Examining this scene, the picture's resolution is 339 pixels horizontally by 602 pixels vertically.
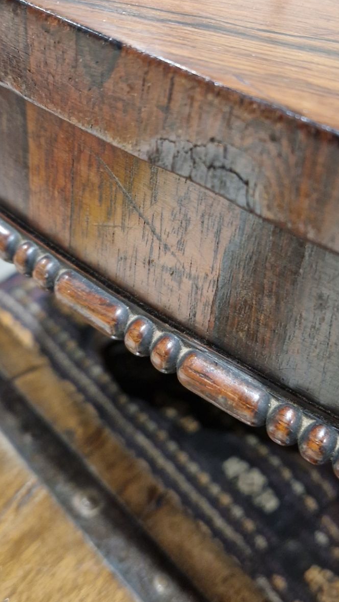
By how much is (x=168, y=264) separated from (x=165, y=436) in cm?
35

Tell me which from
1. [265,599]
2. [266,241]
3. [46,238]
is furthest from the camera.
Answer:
[265,599]

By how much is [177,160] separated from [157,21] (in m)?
0.05

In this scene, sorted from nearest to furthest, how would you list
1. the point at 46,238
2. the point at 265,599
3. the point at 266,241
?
the point at 266,241 → the point at 46,238 → the point at 265,599

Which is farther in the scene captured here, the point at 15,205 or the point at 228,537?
the point at 228,537

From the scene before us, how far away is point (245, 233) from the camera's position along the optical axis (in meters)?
0.21

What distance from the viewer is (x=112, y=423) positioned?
22.5 inches

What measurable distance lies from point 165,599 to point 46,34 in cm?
36

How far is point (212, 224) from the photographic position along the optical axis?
21 centimetres

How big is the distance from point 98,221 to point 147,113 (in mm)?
60

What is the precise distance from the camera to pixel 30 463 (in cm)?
53

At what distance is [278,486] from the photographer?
53 cm

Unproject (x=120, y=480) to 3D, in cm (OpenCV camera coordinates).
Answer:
(-4, 13, 52)

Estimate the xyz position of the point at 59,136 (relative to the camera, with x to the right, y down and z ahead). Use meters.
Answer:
(-0.04, -0.06, 0.25)

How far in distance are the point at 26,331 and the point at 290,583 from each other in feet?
1.10

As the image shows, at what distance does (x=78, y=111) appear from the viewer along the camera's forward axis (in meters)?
0.22

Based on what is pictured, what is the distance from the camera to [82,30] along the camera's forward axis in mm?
208

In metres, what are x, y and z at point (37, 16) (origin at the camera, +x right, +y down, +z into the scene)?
(-0.04, -0.09, 0.22)

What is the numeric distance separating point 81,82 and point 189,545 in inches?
14.2

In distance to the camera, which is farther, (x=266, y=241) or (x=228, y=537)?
(x=228, y=537)

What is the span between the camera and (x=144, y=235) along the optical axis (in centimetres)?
24

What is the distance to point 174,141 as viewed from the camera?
0.66 ft
